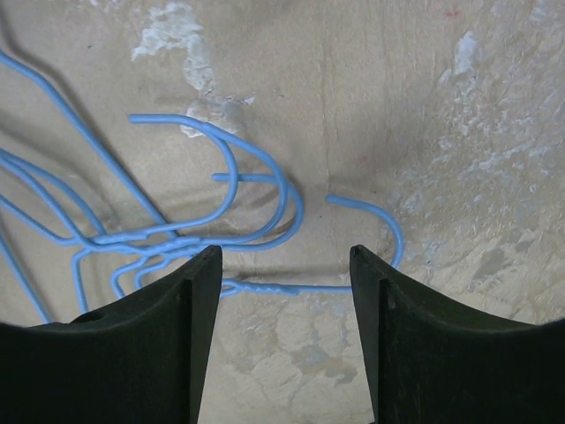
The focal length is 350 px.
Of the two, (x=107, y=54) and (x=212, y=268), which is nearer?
(x=212, y=268)

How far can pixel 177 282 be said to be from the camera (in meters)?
0.10

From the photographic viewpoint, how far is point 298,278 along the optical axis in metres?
0.20

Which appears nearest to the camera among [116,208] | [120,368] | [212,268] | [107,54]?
[120,368]

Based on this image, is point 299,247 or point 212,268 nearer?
point 212,268

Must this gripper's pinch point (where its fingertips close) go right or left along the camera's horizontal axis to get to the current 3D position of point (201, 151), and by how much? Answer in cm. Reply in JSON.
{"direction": "left", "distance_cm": 4.1}

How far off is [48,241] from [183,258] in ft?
0.26

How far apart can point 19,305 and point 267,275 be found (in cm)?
16.3

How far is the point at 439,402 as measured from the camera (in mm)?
67

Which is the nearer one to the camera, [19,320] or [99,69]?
[99,69]

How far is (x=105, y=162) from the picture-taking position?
0.569ft

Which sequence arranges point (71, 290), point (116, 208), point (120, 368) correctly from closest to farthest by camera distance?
point (120, 368) < point (116, 208) < point (71, 290)

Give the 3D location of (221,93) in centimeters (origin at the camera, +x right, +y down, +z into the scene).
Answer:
(-3.0, -5.6, 15.6)

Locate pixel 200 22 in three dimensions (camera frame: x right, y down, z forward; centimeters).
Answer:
(-3.7, -8.1, 14.4)

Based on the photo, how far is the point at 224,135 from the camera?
0.537 feet

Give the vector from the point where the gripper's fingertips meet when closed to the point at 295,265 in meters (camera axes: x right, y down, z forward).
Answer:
(0.005, 0.012, 0.049)

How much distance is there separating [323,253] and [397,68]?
100 mm

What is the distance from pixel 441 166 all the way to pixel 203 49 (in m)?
0.12

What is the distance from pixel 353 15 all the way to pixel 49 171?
165 mm

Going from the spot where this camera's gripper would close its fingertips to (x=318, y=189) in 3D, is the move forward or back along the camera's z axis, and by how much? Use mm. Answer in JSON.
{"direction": "forward", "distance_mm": 27}

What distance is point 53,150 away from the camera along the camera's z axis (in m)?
0.17

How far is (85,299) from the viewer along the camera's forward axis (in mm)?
215

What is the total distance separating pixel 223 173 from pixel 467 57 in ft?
0.40

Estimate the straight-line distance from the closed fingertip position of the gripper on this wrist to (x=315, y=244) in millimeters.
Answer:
45

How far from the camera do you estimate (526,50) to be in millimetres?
144

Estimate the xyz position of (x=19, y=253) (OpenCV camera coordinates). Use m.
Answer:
(-0.157, 0.021, 0.201)

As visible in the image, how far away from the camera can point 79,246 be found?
0.20 m
